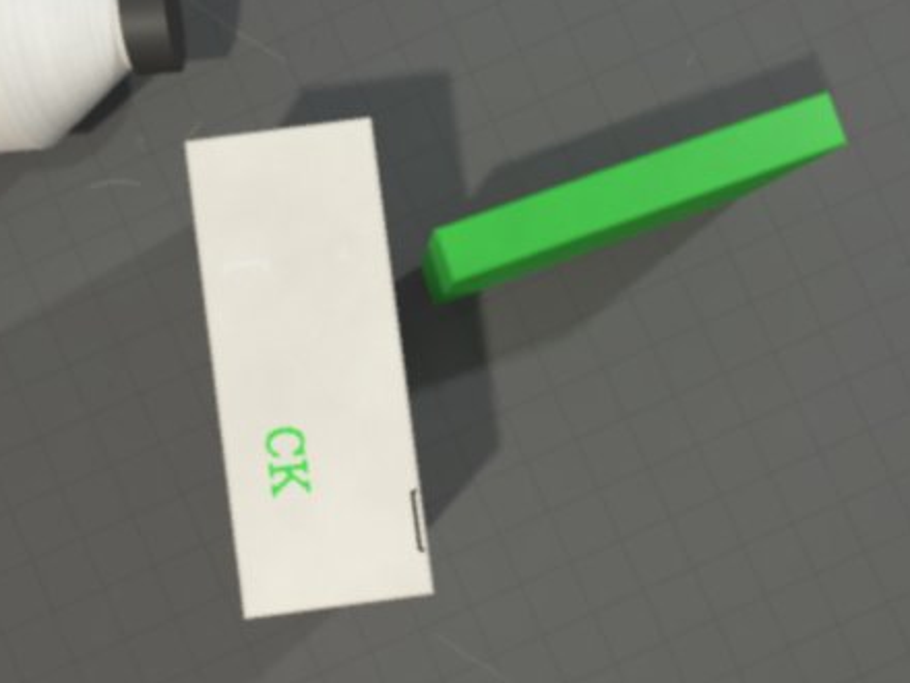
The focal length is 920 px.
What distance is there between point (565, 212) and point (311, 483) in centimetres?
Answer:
9.4
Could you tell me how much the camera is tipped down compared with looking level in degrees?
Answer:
84
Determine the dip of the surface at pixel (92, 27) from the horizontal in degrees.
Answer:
43
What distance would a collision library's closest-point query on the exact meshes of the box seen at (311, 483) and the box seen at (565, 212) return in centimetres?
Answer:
1.3
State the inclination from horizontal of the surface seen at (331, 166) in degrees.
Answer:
0
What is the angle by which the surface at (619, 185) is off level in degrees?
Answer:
0
